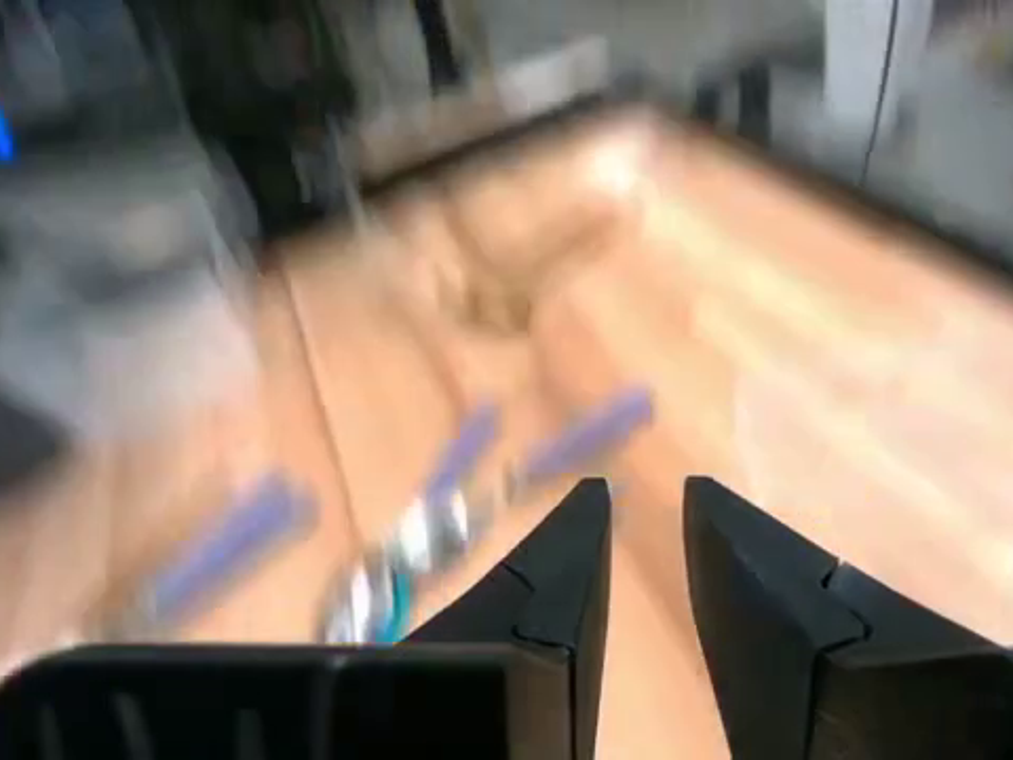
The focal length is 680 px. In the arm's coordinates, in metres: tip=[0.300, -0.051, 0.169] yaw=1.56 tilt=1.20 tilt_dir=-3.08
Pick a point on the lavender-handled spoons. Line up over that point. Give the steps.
Lavender-handled spoons: at (448, 476)
Spot straight below the gripper: below the picture
Offset right in the picture ≈ -0.126 m
Offset up in the picture ≈ 0.175 m
Picture right, in the arm's axes = (cos(yaw), sin(yaw)) = (cos(1.56), sin(1.56)) = (0.011, 1.000)
Picture up, in the arm's axes = (-sin(yaw), cos(yaw)) = (-1.000, 0.011)
Move = offset right * picture right + offset up * picture up = -0.126 * (0.011, 1.000) + 0.175 * (-1.000, 0.011) = (-0.176, -0.124) m
Target = tip + move = (0.300, -0.051) + (-0.176, -0.124) = (0.124, -0.175) m
Length of the move = sqrt((-0.176)^2 + (-0.124)^2) = 0.215 m
Already lined up (within 0.02 m)? 0.215 >= 0.02, so no
